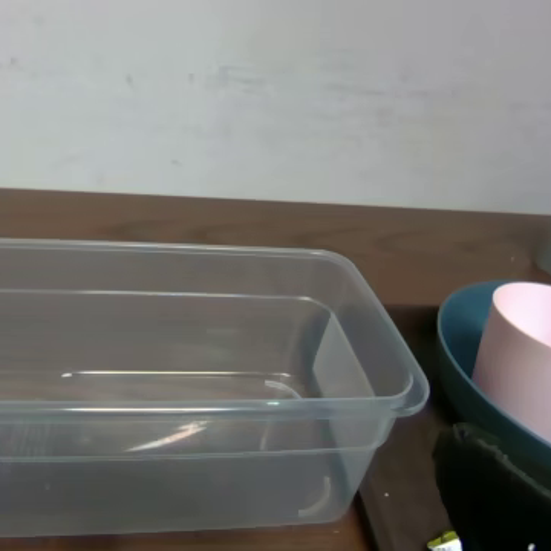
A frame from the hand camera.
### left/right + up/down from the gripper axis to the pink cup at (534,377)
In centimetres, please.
It's 17.9 centimetres to the right and 9.7 centimetres down in the gripper's frame.

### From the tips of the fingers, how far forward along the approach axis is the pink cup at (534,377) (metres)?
0.149 metres more.

